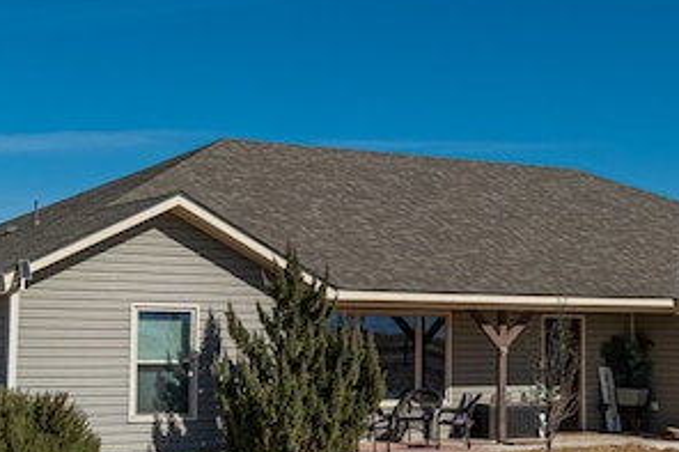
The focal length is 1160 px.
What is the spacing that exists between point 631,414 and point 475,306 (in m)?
4.47

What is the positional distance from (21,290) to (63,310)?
71 cm

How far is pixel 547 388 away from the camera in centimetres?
1421

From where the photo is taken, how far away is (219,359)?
1739cm

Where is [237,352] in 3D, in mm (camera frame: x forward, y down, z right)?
(17537, 1901, -1527)

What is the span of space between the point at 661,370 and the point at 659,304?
1.76 metres

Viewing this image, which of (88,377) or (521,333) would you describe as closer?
(88,377)

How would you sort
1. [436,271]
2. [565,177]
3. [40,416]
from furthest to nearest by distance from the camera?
[565,177]
[436,271]
[40,416]

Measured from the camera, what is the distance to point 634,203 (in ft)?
89.5

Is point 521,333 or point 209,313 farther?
point 521,333

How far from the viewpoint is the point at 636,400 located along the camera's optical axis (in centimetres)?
2143

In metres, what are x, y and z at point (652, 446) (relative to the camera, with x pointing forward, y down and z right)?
(19.14, 3.72, 5.30)

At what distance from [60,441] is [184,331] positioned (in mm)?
2700

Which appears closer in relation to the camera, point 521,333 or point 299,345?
point 299,345

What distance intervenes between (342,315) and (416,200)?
182 inches

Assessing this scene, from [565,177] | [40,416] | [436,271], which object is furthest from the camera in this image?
[565,177]

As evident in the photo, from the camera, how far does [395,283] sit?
1872cm

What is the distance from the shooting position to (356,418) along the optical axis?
17.3 metres

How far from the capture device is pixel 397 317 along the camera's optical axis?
20.6 metres

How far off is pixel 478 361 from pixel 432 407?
4.22ft

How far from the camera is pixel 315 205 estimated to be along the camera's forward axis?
22221 mm

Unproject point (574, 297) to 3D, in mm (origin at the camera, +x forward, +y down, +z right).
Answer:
(19783, 1221, 4057)

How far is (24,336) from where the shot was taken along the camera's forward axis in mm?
16110
